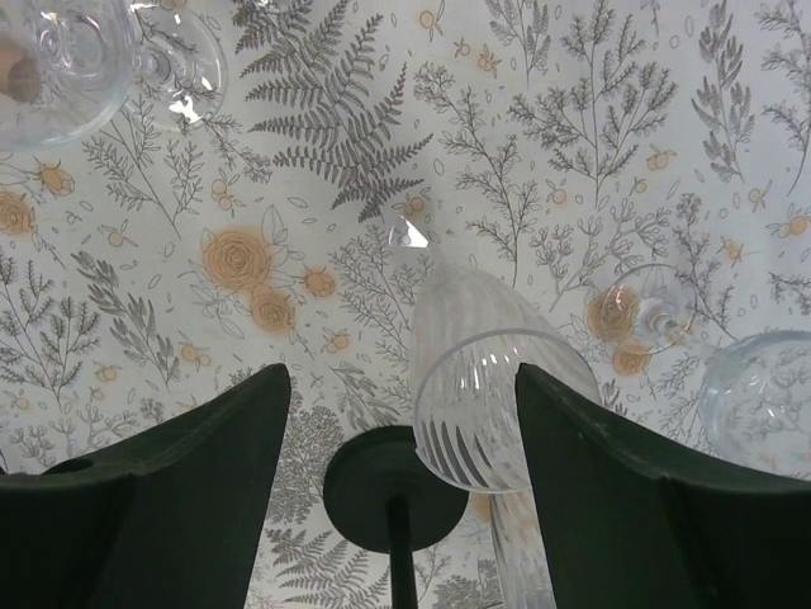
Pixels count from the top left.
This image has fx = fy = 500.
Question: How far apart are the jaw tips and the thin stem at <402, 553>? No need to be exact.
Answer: about 9 in

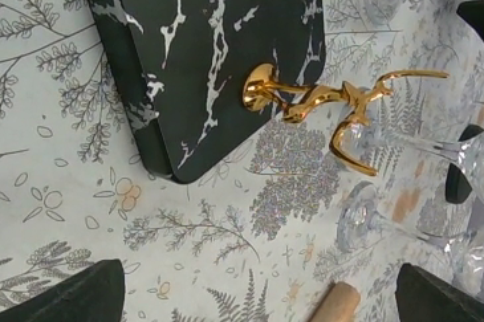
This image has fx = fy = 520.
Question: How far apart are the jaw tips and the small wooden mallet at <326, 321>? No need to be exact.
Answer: about 13 in

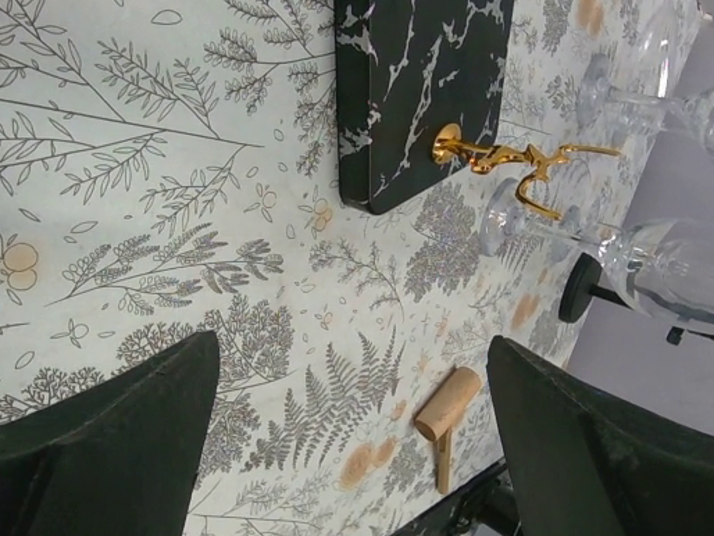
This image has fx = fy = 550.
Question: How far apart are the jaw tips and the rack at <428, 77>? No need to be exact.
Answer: about 7 in

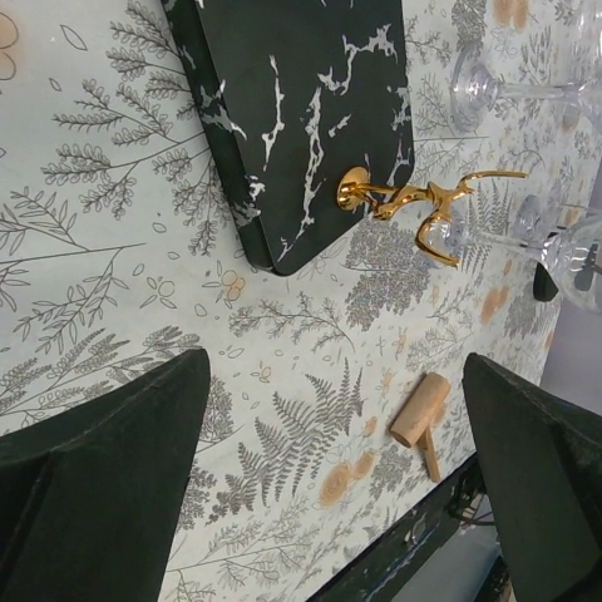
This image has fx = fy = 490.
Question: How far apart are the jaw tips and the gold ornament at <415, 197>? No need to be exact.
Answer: about 6 in

